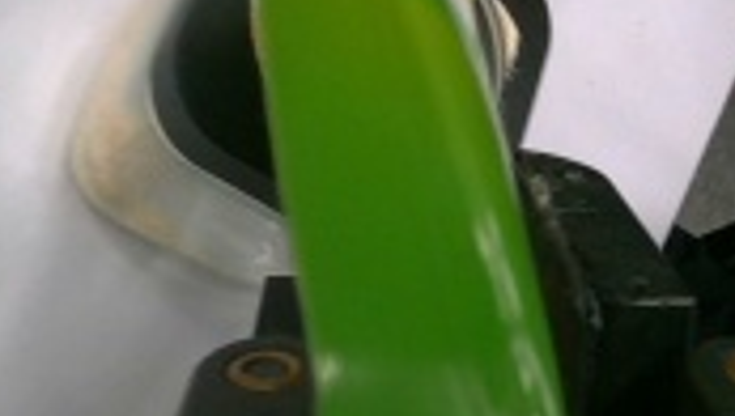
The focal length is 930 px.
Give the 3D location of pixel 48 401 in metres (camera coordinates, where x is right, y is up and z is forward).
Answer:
(-0.074, -0.045, 0.215)

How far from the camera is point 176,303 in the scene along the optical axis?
23.4cm

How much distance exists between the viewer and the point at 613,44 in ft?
1.080

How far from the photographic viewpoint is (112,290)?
22.6cm

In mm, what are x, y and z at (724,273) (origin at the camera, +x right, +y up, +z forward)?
(158, -29, 407)

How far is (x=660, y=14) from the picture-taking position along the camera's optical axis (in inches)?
13.56

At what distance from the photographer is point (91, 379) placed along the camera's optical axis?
221 mm

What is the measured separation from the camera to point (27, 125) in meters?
0.222

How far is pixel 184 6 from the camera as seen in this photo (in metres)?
0.161

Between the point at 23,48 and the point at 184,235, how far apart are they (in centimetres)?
6.0

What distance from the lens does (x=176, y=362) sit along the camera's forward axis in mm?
232

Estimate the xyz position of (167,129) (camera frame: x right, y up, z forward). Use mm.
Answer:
(-36, 14, 167)

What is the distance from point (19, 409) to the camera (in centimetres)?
21.1

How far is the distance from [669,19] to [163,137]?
0.239m
